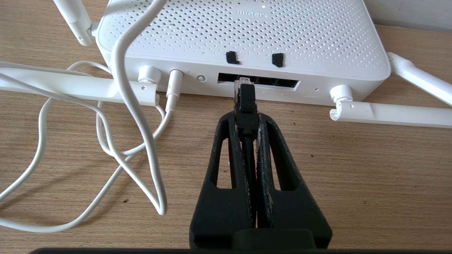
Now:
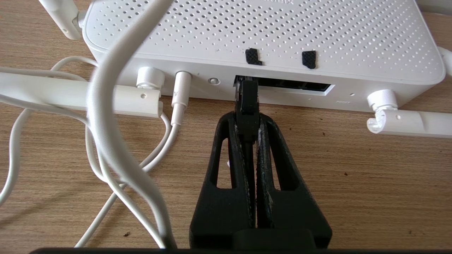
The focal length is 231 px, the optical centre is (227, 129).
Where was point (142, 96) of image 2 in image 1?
[142, 88]
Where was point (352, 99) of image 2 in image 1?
[318, 94]
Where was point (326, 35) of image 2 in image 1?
[292, 41]
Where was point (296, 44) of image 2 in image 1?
[268, 48]
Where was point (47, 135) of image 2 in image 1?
[61, 122]
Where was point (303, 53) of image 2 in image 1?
[272, 54]
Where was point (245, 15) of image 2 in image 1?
[227, 25]
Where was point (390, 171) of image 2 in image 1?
[350, 154]
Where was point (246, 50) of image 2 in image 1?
[227, 53]
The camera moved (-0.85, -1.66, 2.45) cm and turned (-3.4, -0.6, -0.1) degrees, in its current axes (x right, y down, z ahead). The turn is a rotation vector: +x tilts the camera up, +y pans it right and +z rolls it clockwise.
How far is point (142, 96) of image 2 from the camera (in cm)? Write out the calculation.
In image 1: (142, 88)
Lens distortion: small
With the camera's turn undone = (142, 88) rotated by (3.4, 0.6, 0.1) degrees = (144, 74)
Shift in y = 74 - 96 = -22 px
Pixels from centre = 74 - 129 = -55 px
Depth = (focal length * move down - pixels from centre * move ahead) / shift = (231 * (-1.66) - (-55) * 2.45) / (-22) = (-383.46 - (-134.75)) / (-22) = -248.71 / (-22) = 11.3 cm
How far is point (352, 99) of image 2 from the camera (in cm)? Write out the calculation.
In image 1: (318, 94)
Lens distortion: small
With the camera's turn undone = (318, 94) rotated by (3.4, 0.6, 0.1) degrees = (322, 80)
Shift in x = 322 - 352 = -30 px
Pixels from centre = 322 - 227 = 95 px
Depth = (focal length * move right - pixels from centre * move ahead) / shift = (231 * (-0.85) - 95 * 2.45) / (-30) = (-196.35 - 232.75) / (-30) = -429.1 / (-30) = 14.3 cm
